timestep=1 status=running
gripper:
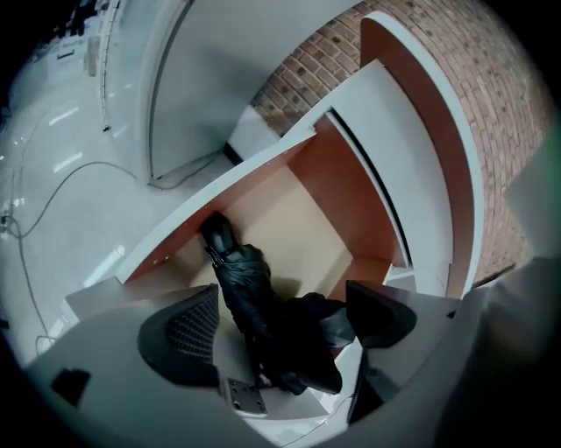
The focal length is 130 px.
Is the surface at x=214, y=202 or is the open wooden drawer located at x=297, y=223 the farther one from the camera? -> the open wooden drawer located at x=297, y=223
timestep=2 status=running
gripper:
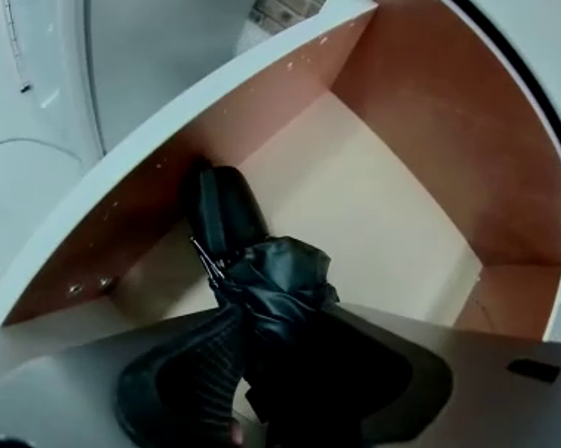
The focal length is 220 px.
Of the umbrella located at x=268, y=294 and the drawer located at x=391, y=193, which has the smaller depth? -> the umbrella
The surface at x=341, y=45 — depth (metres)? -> about 0.123 m
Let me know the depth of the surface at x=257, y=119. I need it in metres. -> about 0.128 m
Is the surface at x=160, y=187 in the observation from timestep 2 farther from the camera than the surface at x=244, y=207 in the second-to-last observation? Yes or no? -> no
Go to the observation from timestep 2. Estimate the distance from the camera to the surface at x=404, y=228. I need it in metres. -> about 0.197 m
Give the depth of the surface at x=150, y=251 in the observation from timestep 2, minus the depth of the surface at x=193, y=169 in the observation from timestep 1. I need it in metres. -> -0.601 m
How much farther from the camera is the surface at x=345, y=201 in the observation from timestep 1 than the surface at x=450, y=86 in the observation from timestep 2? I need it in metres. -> 0.093 m
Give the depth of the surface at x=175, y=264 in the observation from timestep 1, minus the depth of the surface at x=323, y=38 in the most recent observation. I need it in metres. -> 0.066 m
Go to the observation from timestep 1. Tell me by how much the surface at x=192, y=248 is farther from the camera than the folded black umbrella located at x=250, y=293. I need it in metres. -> about 0.026 m
